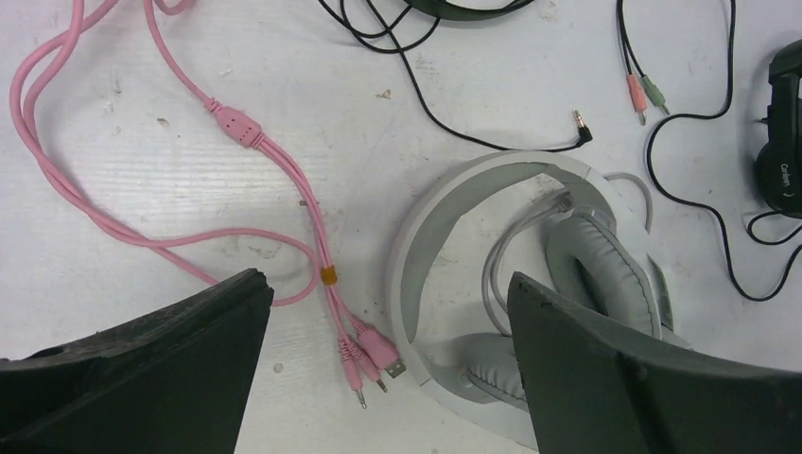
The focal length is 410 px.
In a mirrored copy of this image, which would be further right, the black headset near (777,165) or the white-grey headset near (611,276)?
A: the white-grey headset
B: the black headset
A
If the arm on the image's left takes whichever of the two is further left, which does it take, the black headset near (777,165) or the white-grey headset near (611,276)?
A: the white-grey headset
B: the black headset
A
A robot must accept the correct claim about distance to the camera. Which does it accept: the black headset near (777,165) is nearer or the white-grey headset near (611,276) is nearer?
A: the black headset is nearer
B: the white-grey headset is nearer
B
